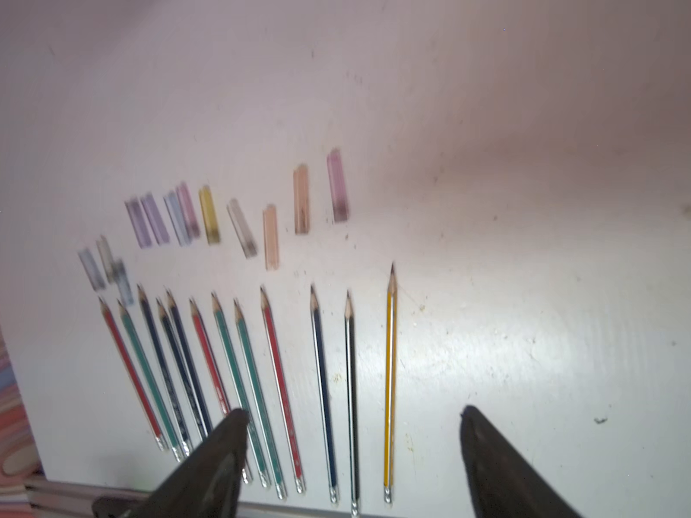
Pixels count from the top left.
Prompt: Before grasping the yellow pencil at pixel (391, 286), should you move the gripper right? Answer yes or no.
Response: Yes

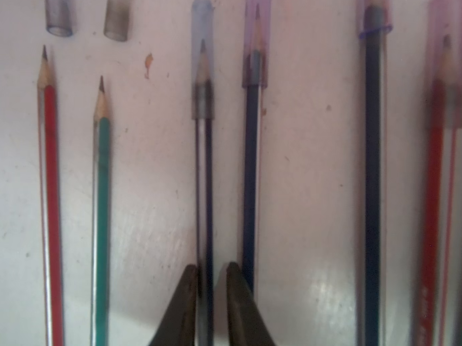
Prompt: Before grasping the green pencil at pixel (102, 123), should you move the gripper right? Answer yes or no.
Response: No

